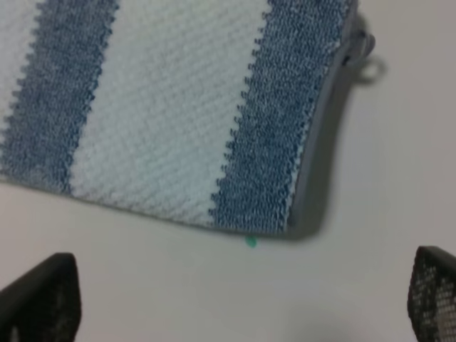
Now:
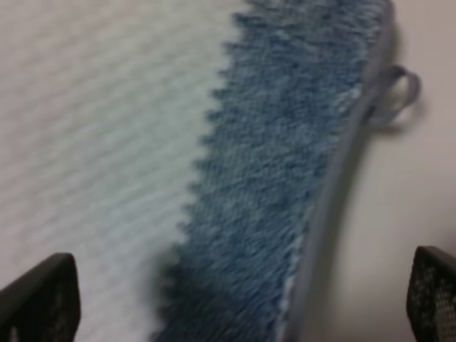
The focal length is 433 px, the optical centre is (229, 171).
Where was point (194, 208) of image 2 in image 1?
[241, 107]
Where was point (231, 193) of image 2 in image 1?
[264, 98]
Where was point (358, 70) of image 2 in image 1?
[337, 31]
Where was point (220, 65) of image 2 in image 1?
[258, 25]
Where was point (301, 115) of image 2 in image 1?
[304, 52]
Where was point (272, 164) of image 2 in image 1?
[288, 81]
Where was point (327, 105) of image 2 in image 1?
[320, 48]
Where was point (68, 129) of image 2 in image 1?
[172, 60]
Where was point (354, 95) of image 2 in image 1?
[336, 45]
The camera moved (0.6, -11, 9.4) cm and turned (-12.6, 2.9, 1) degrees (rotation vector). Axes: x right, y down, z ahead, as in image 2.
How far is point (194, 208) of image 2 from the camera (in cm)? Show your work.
Same point in image 1: (241, 107)
Lens distortion: small
With the camera's turn undone = (241, 107) rotated by (12.6, -2.9, -1) degrees = (217, 5)
Shift in y = 5 - 208 = -203 px
Pixels from centre = 5 - 171 = -166 px
Depth = (focal length * move down - pixels from centre * move ahead) / shift = (433 * (-11) - (-166) * 9.4) / (-203) = (-4763 - (-1560.4)) / (-203) = -3202.6 / (-203) = 15.8 cm
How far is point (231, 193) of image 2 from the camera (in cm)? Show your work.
Same point in image 1: (264, 98)
Lens distortion: small
With the camera's turn undone = (264, 98) rotated by (12.6, -2.9, -1) degrees = (241, -6)
Shift in y = -6 - 193 = -199 px
Pixels from centre = -6 - 171 = -177 px
Depth = (focal length * move down - pixels from centre * move ahead) / shift = (433 * (-11) - (-177) * 9.4) / (-199) = (-4763 - (-1663.8)) / (-199) = -3099.2 / (-199) = 15.6 cm
